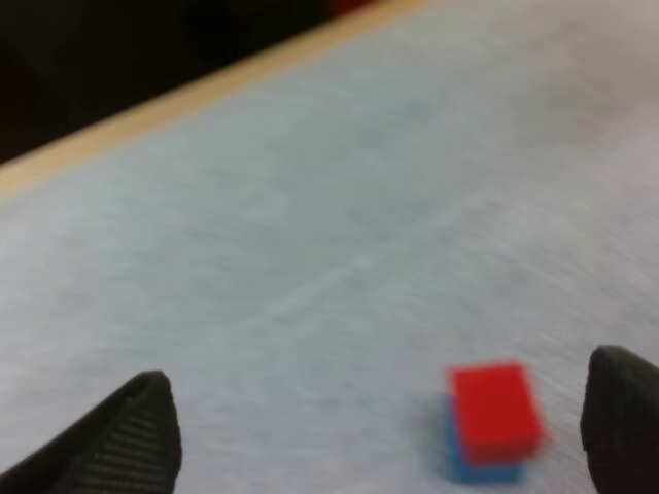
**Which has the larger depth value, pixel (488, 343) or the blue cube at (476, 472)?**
pixel (488, 343)

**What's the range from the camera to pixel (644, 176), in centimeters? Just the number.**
46.7

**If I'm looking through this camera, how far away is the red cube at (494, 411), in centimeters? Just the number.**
31.6

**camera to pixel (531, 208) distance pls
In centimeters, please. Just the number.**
46.6

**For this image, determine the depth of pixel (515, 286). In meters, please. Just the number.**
0.429

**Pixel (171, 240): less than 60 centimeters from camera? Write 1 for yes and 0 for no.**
1

